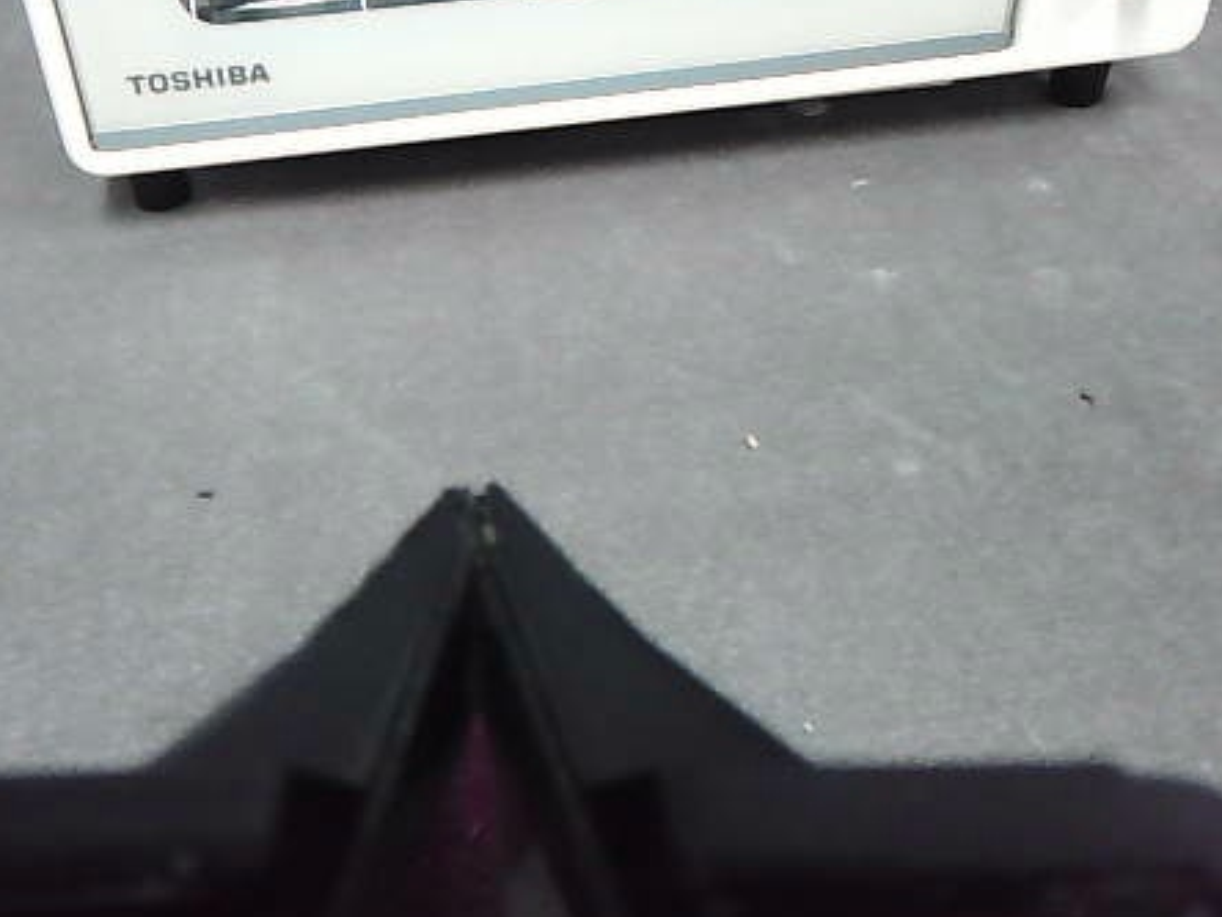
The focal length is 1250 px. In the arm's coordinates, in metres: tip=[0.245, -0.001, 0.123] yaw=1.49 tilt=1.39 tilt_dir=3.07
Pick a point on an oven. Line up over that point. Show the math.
Oven: pixel (562, 67)
Going straight down, the gripper lands: below the picture
Gap right in the picture ≈ 0.026 m
Gap up in the picture ≈ 0.278 m
Picture right, in the arm's axes = (cos(yaw), sin(yaw)) = (cos(1.49), sin(1.49)) = (0.081, 0.997)
Picture up, in the arm's axes = (-sin(yaw), cos(yaw)) = (-0.997, 0.081)
Move = gap right * picture right + gap up * picture up = 0.026 * (0.081, 0.997) + 0.278 * (-0.997, 0.081) = (-0.275, 0.048) m
Target = tip + move = (0.245, -0.001) + (-0.275, 0.048) = (-0.030, 0.047) m
Distance to move = sqrt((-0.275)^2 + 0.048^2) = 0.279 m
Lined up to begin with (within 0.02 m)? 0.279 >= 0.02, so no
